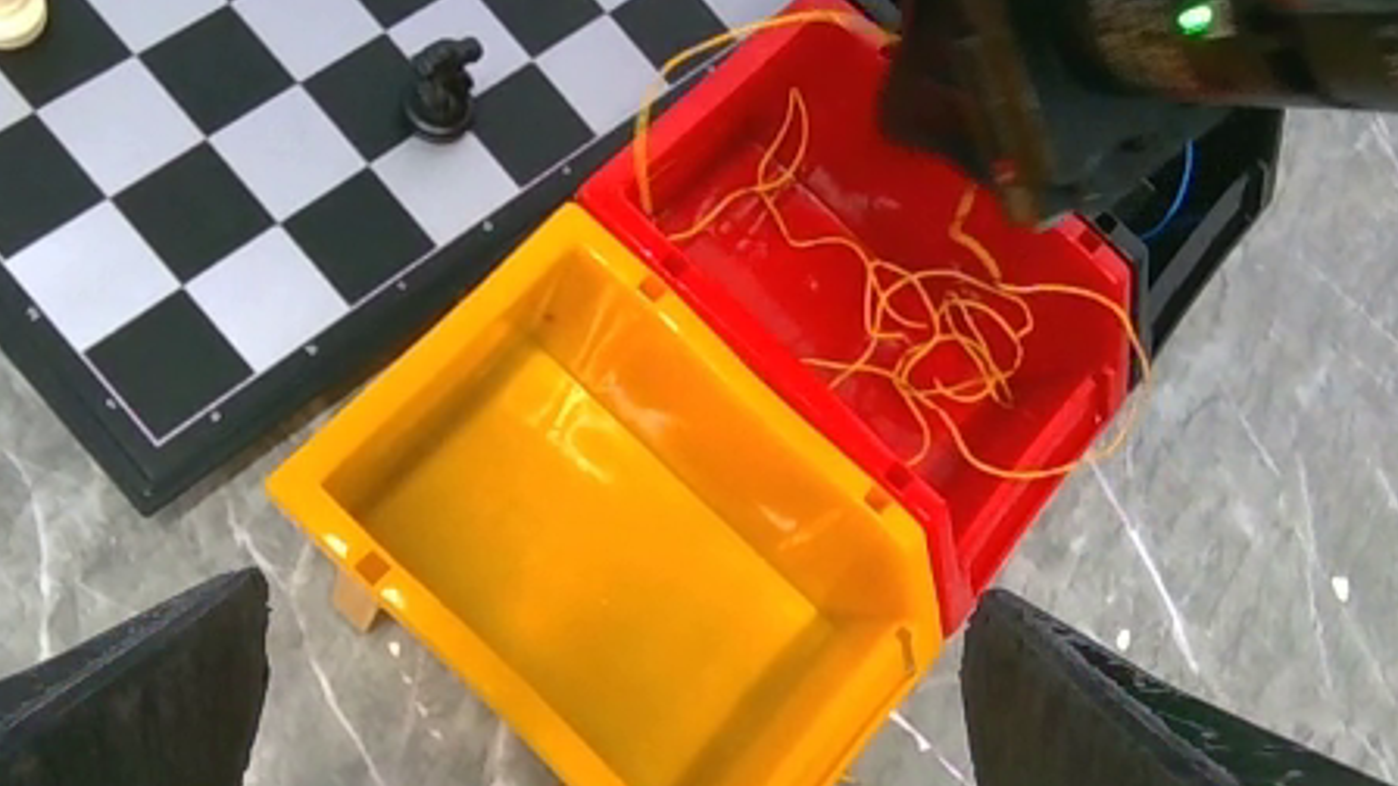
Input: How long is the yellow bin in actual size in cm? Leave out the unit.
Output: 17.6
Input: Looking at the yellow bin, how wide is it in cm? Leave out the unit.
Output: 11.8
